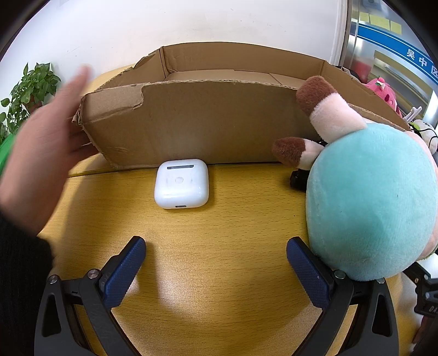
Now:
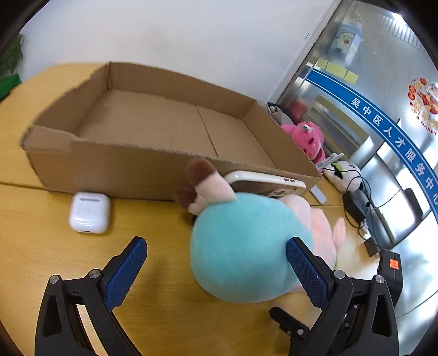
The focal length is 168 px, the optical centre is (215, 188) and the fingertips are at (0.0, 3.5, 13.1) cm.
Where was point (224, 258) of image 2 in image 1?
[373, 210]
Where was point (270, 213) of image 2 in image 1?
[407, 143]
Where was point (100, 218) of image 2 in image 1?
[197, 187]
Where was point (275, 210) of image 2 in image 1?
[409, 141]
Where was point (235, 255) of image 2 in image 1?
[387, 204]
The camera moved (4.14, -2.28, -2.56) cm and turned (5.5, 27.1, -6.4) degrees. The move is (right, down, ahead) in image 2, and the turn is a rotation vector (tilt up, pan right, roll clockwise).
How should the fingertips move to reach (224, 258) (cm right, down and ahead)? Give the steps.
In image 1: (373, 210)
Lens distortion: too large to triangulate
Depth by eye: about 11.2 cm
Right of the camera: about 0.6 cm
Down from the camera: about 4.9 cm
From the fingertips = (right, down, depth) - fingertips = (0.6, 4.9, 11.2) - (0.0, 3.5, 13.1) = (0.6, 1.4, -1.9) cm
Would closing now pinch that exact spot? yes
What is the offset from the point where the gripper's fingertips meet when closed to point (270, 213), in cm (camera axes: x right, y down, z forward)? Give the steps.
In image 1: (407, 143)
Lens distortion: too large to triangulate
Depth by eye: about 12.1 cm
Right of the camera: about 4.2 cm
Down from the camera: about 1.8 cm
From the fingertips = (right, down, depth) - fingertips = (4.2, 1.8, 12.1) - (0.0, 3.5, 13.1) = (4.2, -1.7, -1.0) cm
Would closing now pinch that exact spot? no
